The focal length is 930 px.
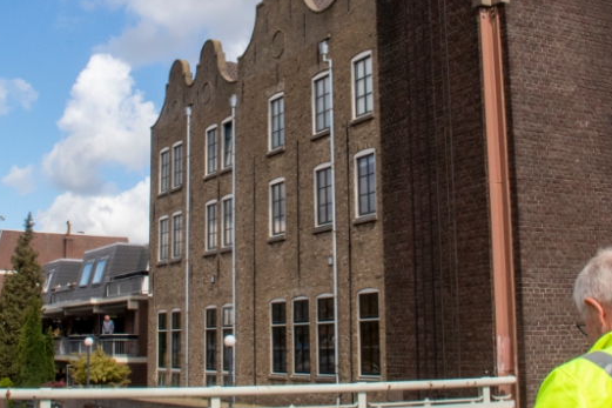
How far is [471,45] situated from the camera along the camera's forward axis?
1528 centimetres

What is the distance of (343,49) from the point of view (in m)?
21.1

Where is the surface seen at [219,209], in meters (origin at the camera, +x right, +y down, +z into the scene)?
(-2.54, 0.17, 26.95)

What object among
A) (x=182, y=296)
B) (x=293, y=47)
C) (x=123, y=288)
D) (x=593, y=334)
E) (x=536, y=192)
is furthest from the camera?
(x=123, y=288)

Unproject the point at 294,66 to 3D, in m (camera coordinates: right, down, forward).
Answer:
(-0.30, -3.49, 23.41)

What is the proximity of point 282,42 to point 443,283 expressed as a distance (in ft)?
34.2

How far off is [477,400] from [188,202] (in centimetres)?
1880

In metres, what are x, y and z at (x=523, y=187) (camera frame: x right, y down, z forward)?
(3.38, -0.27, 14.72)

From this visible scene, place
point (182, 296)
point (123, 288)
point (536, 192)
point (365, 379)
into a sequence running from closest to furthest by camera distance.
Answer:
point (536, 192) → point (365, 379) → point (182, 296) → point (123, 288)

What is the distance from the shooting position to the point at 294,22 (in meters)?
23.5

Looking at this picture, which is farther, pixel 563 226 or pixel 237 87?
pixel 237 87

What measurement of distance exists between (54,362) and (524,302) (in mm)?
28959

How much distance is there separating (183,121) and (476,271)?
1698 cm

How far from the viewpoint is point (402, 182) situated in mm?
16782

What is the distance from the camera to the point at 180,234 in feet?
96.9

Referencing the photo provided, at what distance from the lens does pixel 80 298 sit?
40.4 m

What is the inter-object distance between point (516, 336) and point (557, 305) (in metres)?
0.87

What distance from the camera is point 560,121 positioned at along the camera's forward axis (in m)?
15.4

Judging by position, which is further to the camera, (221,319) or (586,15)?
(221,319)

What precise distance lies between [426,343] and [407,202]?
247cm

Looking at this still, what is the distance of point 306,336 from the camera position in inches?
863

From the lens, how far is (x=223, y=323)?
2598 cm

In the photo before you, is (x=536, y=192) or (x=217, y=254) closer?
(x=536, y=192)
